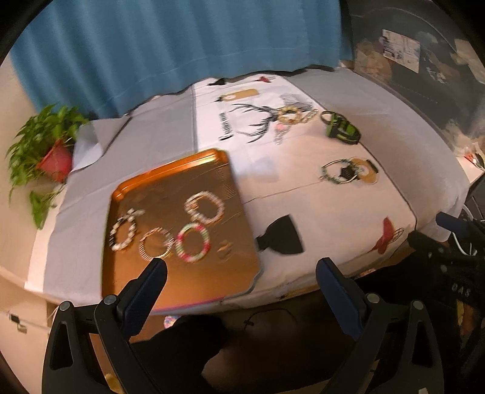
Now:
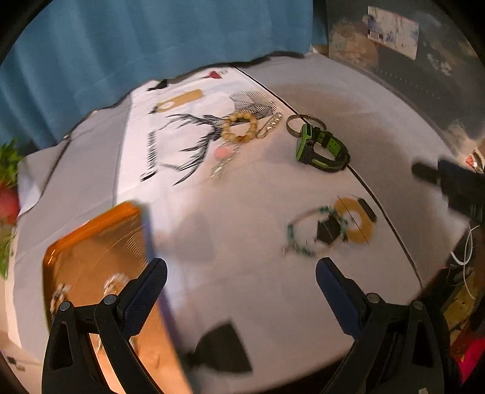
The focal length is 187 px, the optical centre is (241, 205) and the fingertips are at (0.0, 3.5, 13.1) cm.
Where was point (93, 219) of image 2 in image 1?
[179, 160]
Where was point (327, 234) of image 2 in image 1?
[347, 174]
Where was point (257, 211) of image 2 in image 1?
[304, 159]
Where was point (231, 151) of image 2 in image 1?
[285, 128]
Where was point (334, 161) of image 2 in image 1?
[351, 136]
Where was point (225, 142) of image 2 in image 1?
[280, 123]
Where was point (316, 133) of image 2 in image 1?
[340, 120]
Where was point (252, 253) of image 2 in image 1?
[302, 179]
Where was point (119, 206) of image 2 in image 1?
[205, 151]
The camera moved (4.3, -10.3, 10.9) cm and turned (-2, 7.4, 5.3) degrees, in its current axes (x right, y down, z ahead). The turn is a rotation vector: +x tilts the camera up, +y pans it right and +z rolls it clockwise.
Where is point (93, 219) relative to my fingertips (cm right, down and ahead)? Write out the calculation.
Same point in image 1: (179, 160)
Lens distortion: too large to triangulate
Depth by eye ≈ 20.0 cm
Right of the camera ≈ -20.5 cm
Down from the camera ≈ 1.9 cm
Offset = (right, down, depth) − fingertips = (-20.5, 1.9, 20.0) − (0.0, 3.5, 13.1) = (-20.5, -1.6, 6.9) cm
Between the fingers? no
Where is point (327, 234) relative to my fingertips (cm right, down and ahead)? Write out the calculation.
Same point in image 1: (347, 174)
Lens distortion: too large to triangulate
Depth by eye ≈ 17.2 cm
Right of the camera ≈ 8.7 cm
Down from the camera ≈ 2.9 cm
Offset = (right, down, depth) − fingertips = (8.7, 2.9, 17.2) − (0.0, 3.5, 13.1) = (8.7, -0.6, 4.1) cm
Between the fingers? no
